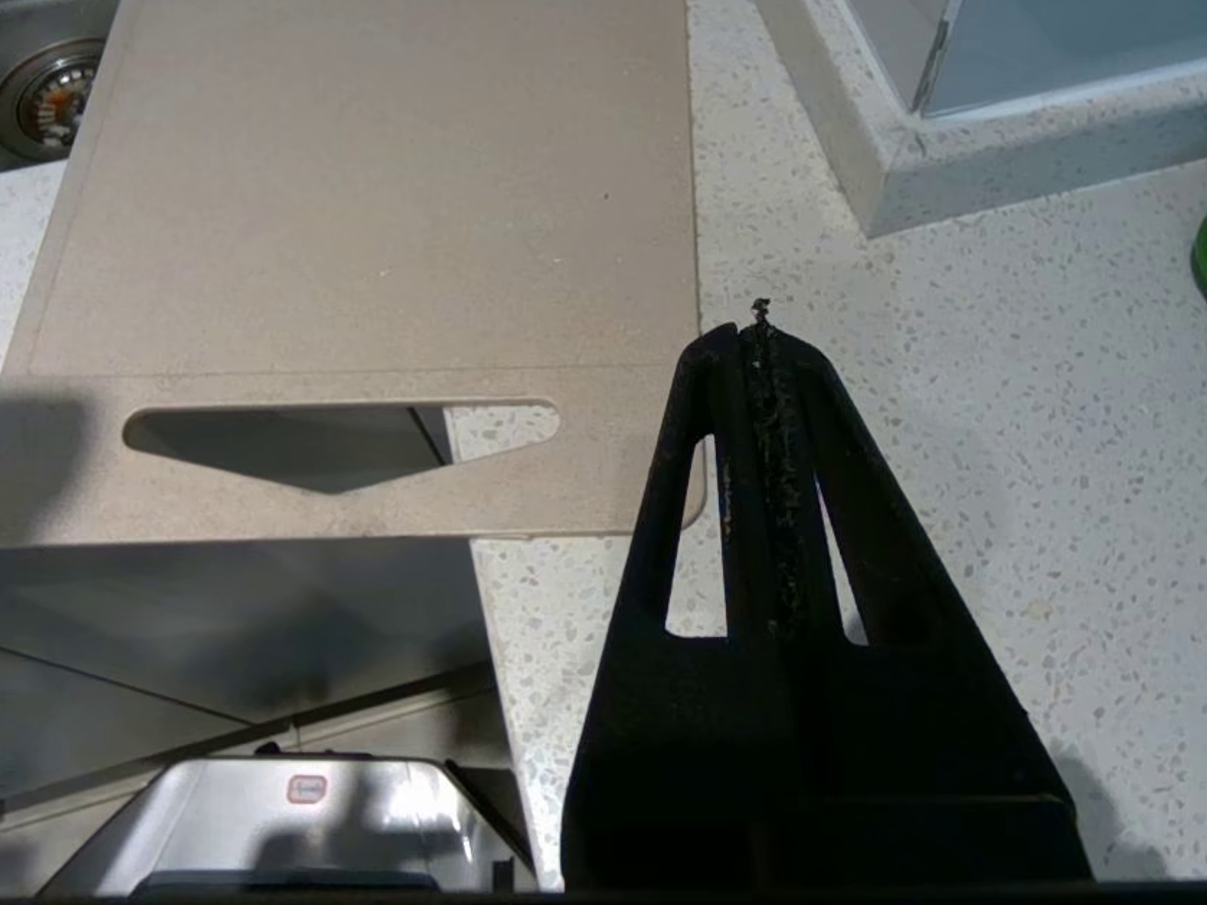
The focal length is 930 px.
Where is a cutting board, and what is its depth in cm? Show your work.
Pixel: (375, 208)
Edges: (55, 206), (692, 206)
Size in pixels = 692 - 55 = 637 px
Physical size ≈ 24.7 cm
Distance from the camera = focal length · physical size / size in pixels = 930 · 24.7 / 637 = 36.1 cm
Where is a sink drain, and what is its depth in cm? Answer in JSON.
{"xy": [35, 117], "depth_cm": 67.2}
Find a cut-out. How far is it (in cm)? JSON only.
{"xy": [330, 448], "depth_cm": 32.5}
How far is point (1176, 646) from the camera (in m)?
0.273
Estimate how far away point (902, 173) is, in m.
0.321
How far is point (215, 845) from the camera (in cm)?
81.6
